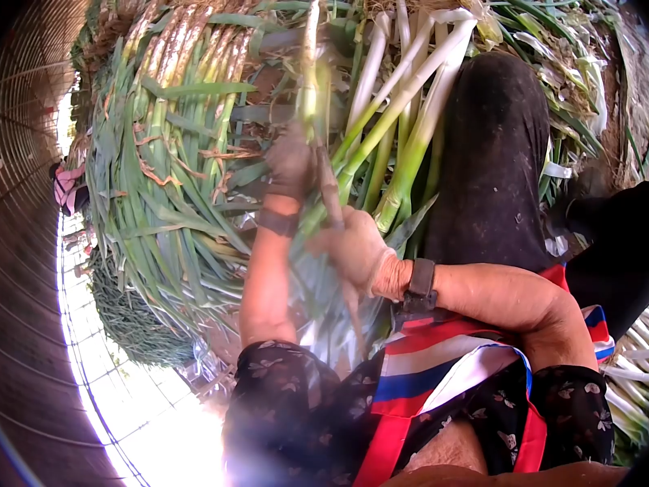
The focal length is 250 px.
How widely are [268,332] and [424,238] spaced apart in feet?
0.84

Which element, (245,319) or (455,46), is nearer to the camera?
(455,46)

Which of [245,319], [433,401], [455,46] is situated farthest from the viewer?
[245,319]

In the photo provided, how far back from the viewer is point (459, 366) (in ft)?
0.59

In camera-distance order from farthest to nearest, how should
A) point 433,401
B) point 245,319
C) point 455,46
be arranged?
point 245,319
point 455,46
point 433,401

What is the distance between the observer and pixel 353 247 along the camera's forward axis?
254 millimetres

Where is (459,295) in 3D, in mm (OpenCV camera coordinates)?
(144, 56, 234)

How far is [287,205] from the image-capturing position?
351 millimetres

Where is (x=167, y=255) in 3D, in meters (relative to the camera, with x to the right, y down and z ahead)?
(-0.342, 0.027, 0.464)

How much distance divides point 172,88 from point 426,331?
0.61m

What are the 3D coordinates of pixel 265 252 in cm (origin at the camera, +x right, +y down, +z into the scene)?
(-8.7, 1.3, 36.3)

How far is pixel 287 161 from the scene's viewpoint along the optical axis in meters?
0.35

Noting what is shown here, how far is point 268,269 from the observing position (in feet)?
1.19

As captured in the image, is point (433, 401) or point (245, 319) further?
point (245, 319)

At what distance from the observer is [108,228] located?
41.9 centimetres

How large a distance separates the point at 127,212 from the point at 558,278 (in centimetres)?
77.0

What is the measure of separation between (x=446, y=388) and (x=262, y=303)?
271 mm

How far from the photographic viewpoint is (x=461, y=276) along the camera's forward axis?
0.23 meters

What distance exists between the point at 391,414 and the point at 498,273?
178 mm

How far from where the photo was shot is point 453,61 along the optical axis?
23.1 centimetres

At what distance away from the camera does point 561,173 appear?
0.41 m

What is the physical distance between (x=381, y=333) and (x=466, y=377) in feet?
0.77
